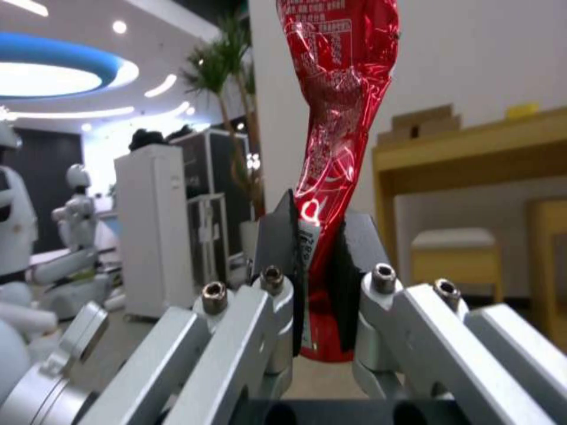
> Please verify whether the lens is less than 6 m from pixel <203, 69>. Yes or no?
yes
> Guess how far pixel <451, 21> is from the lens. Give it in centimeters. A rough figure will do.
172 cm from the camera.
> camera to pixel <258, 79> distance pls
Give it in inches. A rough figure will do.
Close to 99 in.
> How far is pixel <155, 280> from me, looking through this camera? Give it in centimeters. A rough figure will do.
Around 229 cm.
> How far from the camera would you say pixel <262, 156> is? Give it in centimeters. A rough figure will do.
Around 249 cm.
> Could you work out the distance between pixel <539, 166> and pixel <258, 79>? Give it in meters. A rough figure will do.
My estimate is 1.98 m.
